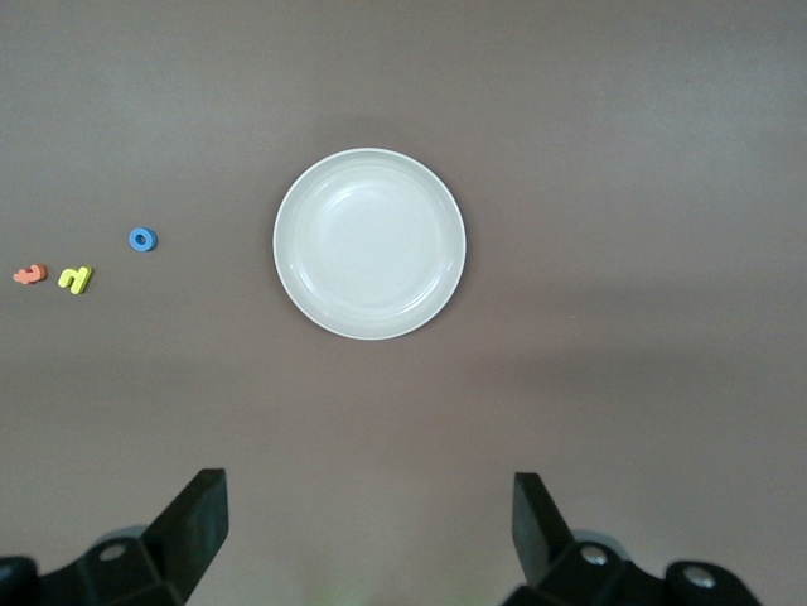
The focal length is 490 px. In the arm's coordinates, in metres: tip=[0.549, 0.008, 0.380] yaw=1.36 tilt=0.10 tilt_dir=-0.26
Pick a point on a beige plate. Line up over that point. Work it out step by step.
Beige plate: pixel (371, 244)
Going straight down, the gripper lands at: (394, 285)
Gap right in the picture ≈ -0.024 m
Gap up in the picture ≈ 0.045 m
Picture right, in the arm's axes = (cos(yaw), sin(yaw)) = (cos(1.36), sin(1.36)) = (0.209, 0.978)
Picture up, in the arm's axes = (-sin(yaw), cos(yaw)) = (-0.978, 0.209)
Move = gap right × picture right + gap up × picture up = -0.024 × (0.209, 0.978) + 0.045 × (-0.978, 0.209) = (-0.049, -0.014) m
Target = tip + move = (0.549, 0.008) + (-0.049, -0.014) = (0.500, -0.006) m
Distance to move = √((-0.049)² + (-0.014)²) = 0.051 m
Lined up to begin with (within 0.02 m)? 0.051 ≥ 0.02, so no
